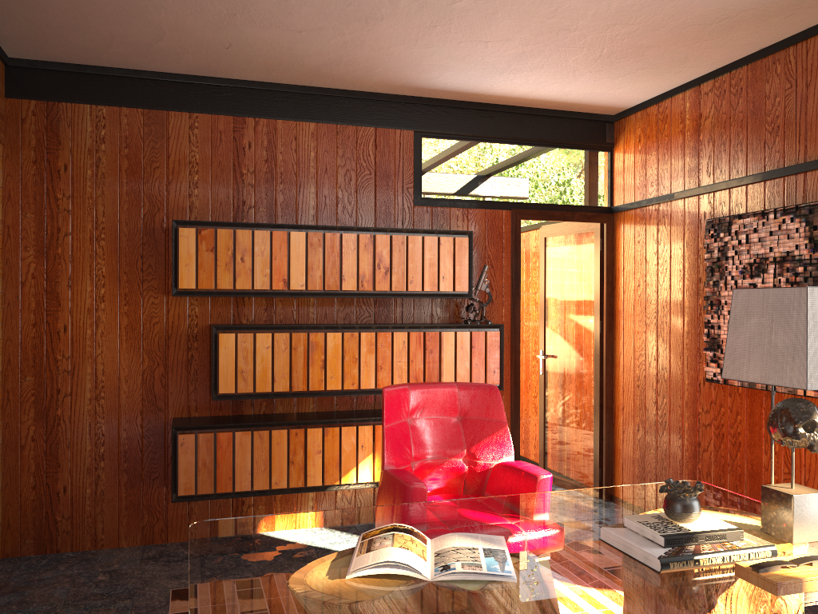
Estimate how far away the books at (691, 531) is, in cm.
199.4
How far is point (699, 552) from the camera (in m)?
1.957
